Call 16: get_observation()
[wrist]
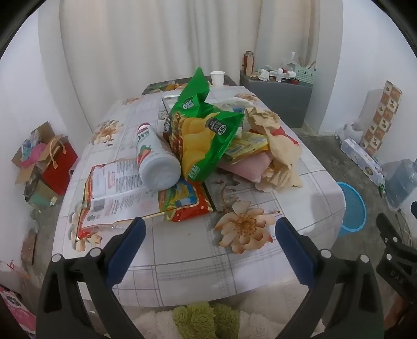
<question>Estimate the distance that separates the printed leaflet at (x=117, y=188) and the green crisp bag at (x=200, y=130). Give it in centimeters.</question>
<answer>Around 19.0 centimetres.</answer>
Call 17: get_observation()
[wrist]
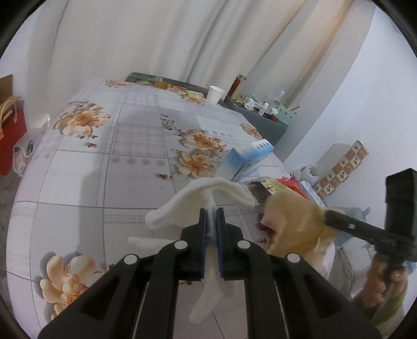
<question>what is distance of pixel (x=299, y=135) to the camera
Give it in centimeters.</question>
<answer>Around 121.9 centimetres.</answer>
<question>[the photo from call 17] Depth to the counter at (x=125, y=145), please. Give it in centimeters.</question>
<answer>Around 24.6 centimetres.</answer>
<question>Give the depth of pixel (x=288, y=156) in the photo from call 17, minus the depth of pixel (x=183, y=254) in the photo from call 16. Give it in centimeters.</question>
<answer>112.7 centimetres.</answer>
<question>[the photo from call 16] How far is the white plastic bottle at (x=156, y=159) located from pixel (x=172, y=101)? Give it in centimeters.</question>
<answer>Around 32.8 centimetres.</answer>
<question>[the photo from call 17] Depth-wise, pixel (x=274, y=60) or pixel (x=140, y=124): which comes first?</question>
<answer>Pixel (x=140, y=124).</answer>
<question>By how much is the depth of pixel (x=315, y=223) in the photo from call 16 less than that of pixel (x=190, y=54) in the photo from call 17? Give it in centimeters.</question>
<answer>55.7 centimetres.</answer>
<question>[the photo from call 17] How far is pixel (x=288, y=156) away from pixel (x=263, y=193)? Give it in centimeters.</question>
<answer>Around 121.2 centimetres.</answer>
